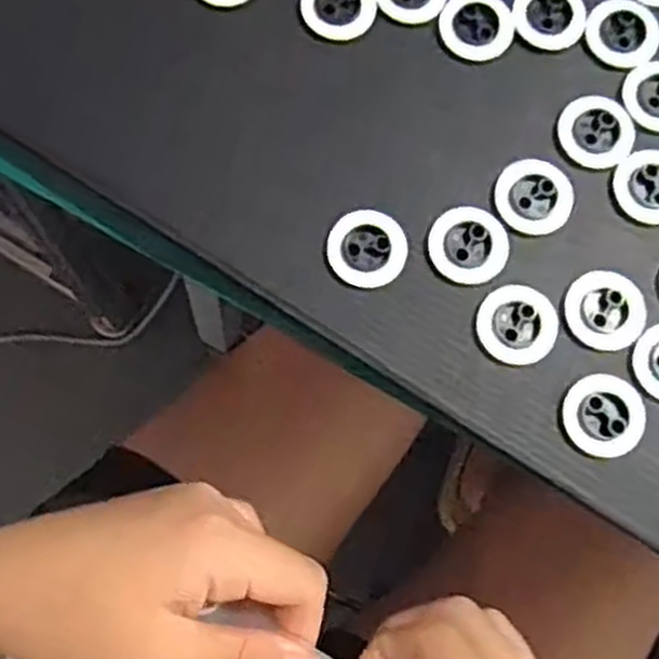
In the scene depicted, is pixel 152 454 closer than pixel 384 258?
No

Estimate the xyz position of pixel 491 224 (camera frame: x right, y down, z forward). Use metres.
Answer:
(0.058, -0.038, 0.310)

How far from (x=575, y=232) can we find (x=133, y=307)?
2.610 ft

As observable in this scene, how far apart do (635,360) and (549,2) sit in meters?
0.140

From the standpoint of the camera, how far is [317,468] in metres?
0.524

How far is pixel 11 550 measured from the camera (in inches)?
10.23

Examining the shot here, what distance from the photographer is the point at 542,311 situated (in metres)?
0.307

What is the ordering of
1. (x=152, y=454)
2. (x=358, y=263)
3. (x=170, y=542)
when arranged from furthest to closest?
(x=152, y=454) > (x=358, y=263) > (x=170, y=542)

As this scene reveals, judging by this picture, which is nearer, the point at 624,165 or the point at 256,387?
the point at 624,165

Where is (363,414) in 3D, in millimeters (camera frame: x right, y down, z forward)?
(21, 53, 527)

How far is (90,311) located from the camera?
3.264 ft

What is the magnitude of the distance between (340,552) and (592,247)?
29.7cm

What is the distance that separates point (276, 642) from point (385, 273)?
131mm

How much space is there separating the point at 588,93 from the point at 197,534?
216mm

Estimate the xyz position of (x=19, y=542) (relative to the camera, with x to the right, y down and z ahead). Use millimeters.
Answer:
(-98, 68, 261)

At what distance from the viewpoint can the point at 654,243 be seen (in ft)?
1.041

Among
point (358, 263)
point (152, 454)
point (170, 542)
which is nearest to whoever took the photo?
point (170, 542)

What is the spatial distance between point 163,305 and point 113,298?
3.01 inches

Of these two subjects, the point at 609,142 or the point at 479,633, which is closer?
the point at 479,633

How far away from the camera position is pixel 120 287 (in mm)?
999

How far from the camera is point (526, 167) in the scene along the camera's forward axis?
1.036 feet

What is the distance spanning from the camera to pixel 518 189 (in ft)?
1.028

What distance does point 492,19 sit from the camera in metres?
0.325
